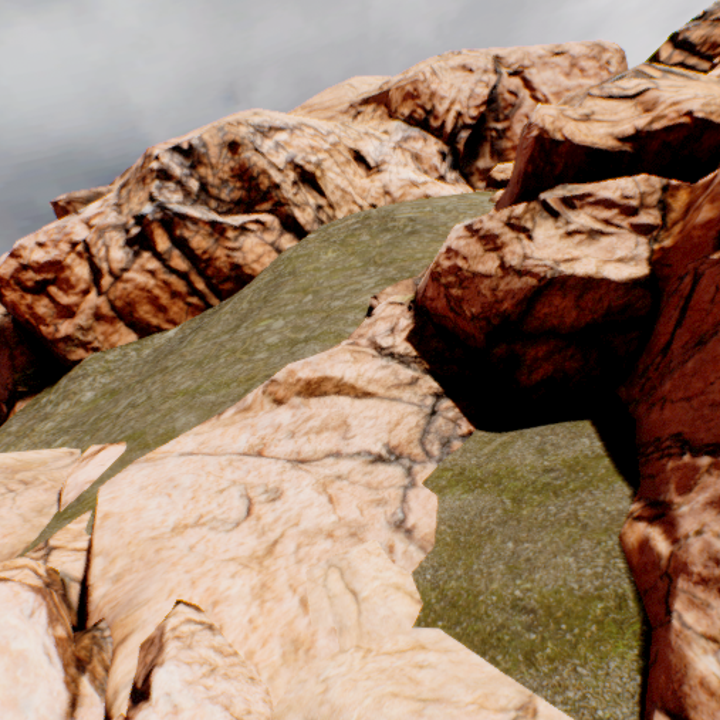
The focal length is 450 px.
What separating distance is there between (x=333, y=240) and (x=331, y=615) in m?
29.3

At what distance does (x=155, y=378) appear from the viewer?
76.3 ft

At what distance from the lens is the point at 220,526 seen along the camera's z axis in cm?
882

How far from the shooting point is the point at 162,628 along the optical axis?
6.36 metres

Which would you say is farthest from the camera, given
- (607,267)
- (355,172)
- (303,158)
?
(355,172)

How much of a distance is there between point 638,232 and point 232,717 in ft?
36.9

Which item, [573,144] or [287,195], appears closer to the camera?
[573,144]

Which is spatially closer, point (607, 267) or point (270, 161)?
point (607, 267)

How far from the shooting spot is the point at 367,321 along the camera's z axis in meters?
15.0

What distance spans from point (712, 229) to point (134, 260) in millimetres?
36754

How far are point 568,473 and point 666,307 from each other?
349cm

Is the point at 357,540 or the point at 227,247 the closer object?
the point at 357,540

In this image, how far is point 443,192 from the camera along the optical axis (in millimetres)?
46892

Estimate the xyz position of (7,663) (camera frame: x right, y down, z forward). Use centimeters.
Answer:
(-437, 376, 537)

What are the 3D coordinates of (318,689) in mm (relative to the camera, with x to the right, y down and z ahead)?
(-533, 4175, 5603)

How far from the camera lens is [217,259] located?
35633 mm

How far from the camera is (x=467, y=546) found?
7687 millimetres

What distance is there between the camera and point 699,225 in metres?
8.33

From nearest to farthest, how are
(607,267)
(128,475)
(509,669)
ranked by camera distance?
(509,669) < (607,267) < (128,475)

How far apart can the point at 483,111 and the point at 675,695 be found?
193 ft

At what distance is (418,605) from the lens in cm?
695

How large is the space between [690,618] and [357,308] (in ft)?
54.4

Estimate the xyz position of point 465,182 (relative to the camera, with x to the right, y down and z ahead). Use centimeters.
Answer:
(1150, -1958, 5136)
